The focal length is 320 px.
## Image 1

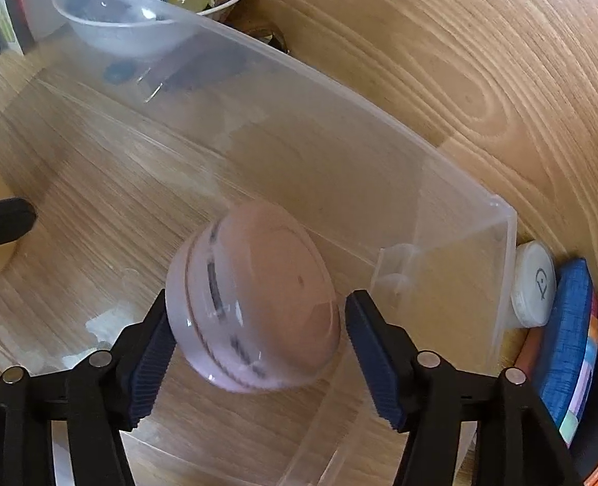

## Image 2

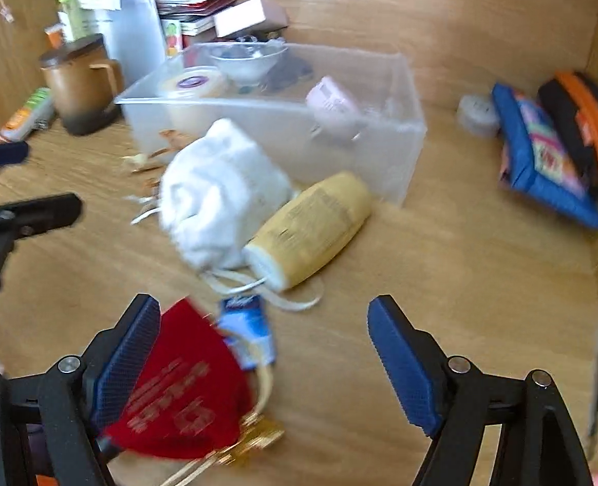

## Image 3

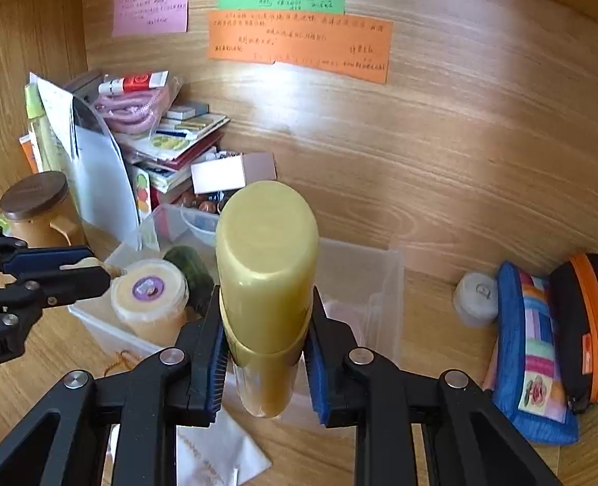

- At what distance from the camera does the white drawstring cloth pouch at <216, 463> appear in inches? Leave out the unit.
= 7.0
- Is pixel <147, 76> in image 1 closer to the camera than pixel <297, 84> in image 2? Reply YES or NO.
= YES.
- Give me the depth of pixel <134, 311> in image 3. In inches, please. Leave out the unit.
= 8.8
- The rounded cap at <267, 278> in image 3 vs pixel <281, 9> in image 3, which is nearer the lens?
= rounded cap at <267, 278> in image 3
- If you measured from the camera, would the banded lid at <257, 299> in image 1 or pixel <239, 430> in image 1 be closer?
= banded lid at <257, 299> in image 1
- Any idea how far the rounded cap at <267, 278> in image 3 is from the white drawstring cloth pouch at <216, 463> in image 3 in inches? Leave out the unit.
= 7.4
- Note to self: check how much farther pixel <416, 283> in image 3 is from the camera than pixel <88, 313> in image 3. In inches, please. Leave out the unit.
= 6.1
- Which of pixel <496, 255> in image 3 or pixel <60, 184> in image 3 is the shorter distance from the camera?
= pixel <60, 184> in image 3
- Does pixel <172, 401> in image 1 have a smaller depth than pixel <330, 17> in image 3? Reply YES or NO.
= YES.
